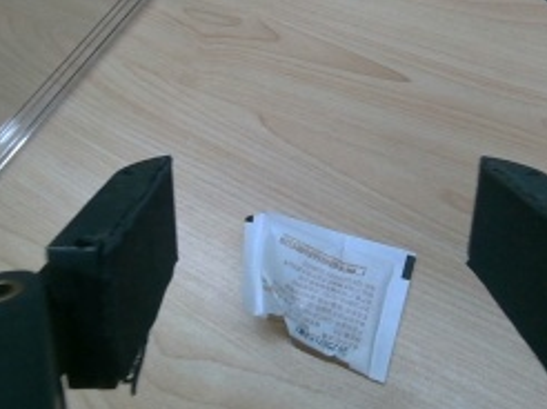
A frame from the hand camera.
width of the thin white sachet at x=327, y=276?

59 millimetres

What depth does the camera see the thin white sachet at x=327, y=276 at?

180 millimetres

